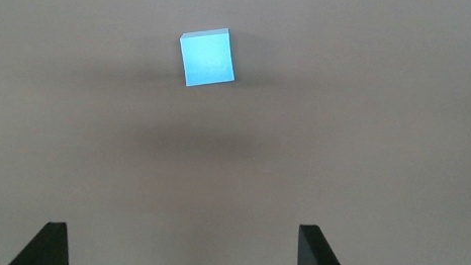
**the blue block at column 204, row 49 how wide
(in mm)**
Around 59 mm across.

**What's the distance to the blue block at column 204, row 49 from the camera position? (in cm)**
Roughly 48.0 cm.

